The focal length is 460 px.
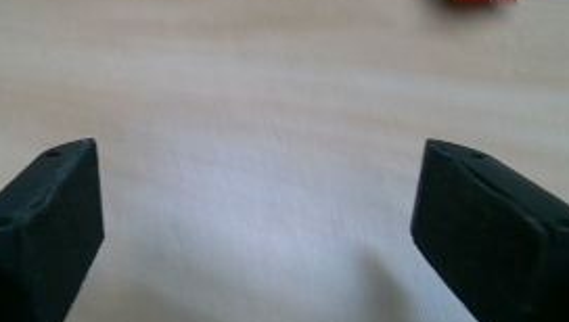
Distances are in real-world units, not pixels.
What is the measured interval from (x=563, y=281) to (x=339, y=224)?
58mm

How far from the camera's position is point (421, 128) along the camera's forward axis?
0.466 ft

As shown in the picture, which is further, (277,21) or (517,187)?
(277,21)

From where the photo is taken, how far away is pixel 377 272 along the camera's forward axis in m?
0.12

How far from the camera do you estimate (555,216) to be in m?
0.07

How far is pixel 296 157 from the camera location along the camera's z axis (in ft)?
0.44

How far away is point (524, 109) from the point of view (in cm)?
14.9

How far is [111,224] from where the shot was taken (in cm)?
11.7

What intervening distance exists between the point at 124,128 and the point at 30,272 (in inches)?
3.05

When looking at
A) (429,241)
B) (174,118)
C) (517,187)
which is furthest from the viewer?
(174,118)

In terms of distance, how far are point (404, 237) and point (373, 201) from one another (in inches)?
0.47

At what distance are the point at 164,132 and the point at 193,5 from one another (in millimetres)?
57

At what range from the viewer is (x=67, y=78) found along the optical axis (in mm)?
142

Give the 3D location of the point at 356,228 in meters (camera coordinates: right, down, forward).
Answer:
(0.018, 0.018, 0.123)

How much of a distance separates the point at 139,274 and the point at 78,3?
0.11 meters

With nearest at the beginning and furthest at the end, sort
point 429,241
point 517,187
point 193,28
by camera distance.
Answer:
point 517,187 < point 429,241 < point 193,28

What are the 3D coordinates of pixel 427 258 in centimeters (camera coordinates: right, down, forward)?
(3.3, 2.3, 11.1)

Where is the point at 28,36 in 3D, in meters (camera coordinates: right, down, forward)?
(-0.091, -0.045, 0.150)

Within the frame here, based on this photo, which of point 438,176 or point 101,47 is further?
point 101,47

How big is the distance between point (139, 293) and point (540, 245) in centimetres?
8.4

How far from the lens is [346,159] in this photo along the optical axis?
13.4cm

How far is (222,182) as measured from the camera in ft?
0.42

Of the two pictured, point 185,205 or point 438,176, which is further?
point 185,205
